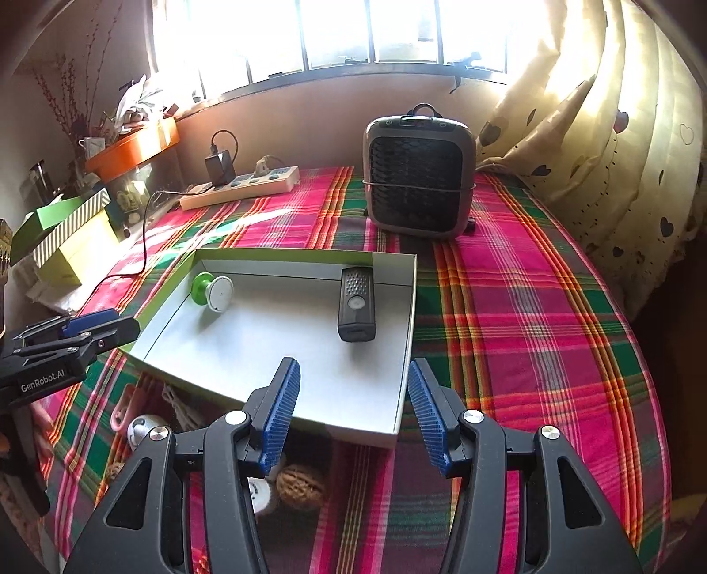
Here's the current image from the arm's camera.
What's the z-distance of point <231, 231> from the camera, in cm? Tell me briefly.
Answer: The depth of point <231, 231> is 36.0 cm.
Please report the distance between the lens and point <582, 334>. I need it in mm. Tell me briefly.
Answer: Point <582, 334> sits 180 mm from the camera.
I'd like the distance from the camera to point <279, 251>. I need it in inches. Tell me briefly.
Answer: Looking through the camera, point <279, 251> is about 9.7 in away.
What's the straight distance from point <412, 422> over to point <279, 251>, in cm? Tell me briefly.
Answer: The straight-line distance between point <412, 422> and point <279, 251> is 18.5 cm.
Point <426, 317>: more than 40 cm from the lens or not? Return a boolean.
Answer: False
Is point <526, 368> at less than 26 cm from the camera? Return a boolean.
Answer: True
